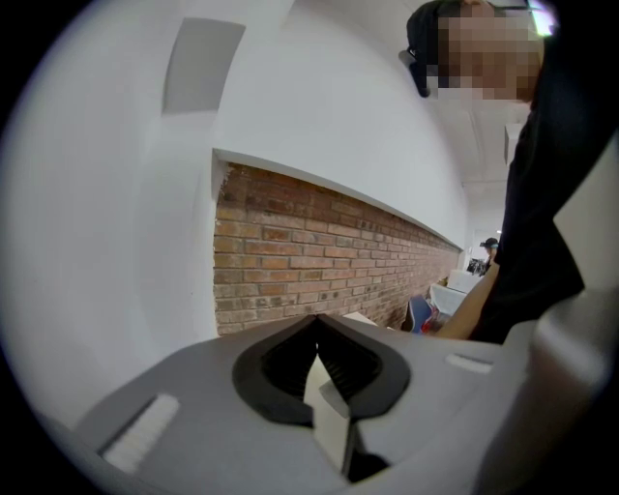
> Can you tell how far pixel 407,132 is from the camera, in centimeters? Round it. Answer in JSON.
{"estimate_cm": 72}
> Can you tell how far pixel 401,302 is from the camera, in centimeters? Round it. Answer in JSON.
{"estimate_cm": 125}
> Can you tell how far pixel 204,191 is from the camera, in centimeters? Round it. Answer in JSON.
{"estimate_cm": 34}
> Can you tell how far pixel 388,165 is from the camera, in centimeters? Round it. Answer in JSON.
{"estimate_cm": 64}
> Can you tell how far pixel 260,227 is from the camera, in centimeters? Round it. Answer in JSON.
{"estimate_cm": 54}
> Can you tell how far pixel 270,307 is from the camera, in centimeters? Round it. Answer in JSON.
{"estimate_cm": 61}
